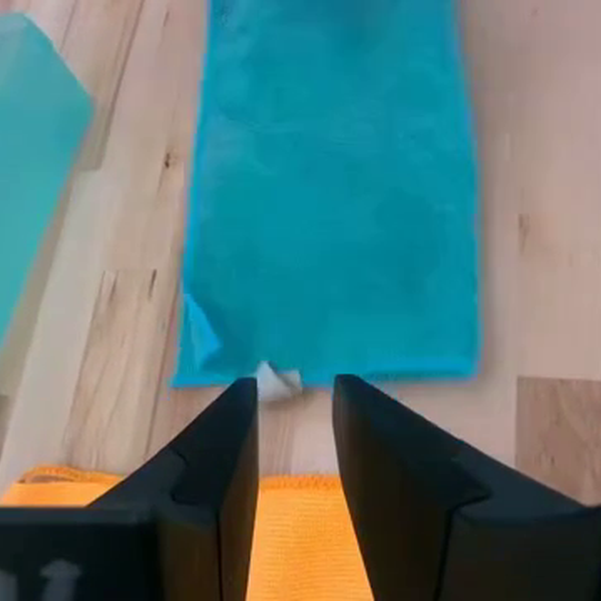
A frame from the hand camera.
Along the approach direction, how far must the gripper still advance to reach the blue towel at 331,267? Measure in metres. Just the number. 0.154
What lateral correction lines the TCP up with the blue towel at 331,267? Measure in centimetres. 3.2 right
